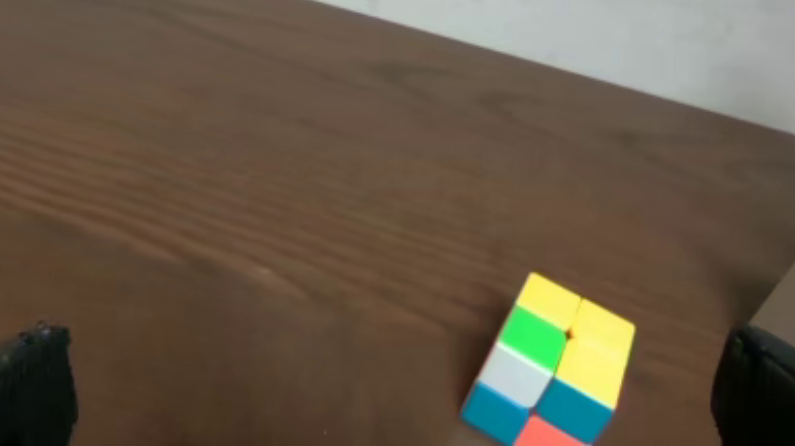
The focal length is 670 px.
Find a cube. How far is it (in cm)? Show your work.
Position in the image: (542, 399)
Edge pixels: (492, 347), (614, 408)
Size in the image = √((614 − 492)² + (408 − 347)²) = 136 px
Actual size ≈ 4.9 cm
Distance = focal length × actual size / size in the image = 670 × 4.9 / 136 = 24.1 cm
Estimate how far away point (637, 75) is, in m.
0.615
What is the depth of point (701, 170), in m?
0.528
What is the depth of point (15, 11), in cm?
48.5
